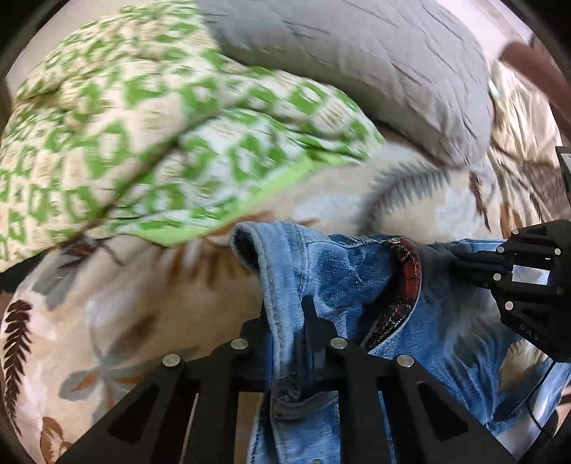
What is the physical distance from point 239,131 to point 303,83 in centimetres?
11.1

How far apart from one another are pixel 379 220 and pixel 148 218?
0.223 meters

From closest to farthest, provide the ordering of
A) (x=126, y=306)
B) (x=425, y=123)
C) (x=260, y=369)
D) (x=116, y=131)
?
(x=260, y=369) < (x=116, y=131) < (x=126, y=306) < (x=425, y=123)

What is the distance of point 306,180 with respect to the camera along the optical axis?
224 millimetres

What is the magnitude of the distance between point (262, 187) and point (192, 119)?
0.313ft

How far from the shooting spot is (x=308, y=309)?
0.340 ft

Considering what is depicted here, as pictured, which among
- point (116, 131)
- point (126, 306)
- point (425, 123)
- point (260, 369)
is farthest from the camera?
point (425, 123)

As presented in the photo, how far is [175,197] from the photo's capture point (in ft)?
0.565

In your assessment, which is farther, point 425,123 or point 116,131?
point 425,123

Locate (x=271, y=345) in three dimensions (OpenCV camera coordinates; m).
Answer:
(-0.005, 0.039, 0.080)

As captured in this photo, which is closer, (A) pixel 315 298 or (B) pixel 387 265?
(A) pixel 315 298

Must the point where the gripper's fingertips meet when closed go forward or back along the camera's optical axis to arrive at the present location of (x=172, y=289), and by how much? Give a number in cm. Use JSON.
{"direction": "forward", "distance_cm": 2.7}

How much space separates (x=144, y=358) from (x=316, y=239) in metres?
0.158

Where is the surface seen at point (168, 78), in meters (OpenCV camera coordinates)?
(-0.101, -0.146, 0.129)

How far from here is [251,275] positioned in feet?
0.561

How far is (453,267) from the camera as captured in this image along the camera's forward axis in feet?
0.481

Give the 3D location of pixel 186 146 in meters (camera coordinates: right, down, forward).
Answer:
(-0.087, -0.089, 0.166)

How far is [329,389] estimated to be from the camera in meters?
0.066

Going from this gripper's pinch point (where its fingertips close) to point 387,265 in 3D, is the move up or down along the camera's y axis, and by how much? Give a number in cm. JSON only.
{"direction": "up", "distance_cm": 2.1}

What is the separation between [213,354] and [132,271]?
13.6 cm

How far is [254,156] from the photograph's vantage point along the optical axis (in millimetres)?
196

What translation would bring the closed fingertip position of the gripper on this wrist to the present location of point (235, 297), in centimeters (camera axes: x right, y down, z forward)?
(-3.7, 0.5, 3.1)

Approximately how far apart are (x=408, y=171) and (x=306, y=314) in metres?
0.259

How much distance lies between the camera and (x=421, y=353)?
0.116m

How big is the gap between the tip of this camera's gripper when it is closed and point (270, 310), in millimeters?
37

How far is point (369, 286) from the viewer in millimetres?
139

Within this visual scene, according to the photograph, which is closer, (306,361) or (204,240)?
(306,361)
